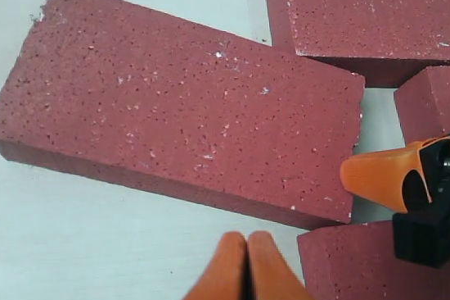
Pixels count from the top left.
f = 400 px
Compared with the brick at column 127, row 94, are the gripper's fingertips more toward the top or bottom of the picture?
bottom
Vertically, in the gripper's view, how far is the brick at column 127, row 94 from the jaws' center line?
up by 0.017 metres
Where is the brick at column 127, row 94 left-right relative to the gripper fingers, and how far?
left by 0.076 metres
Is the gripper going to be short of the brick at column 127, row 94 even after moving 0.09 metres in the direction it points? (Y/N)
Y
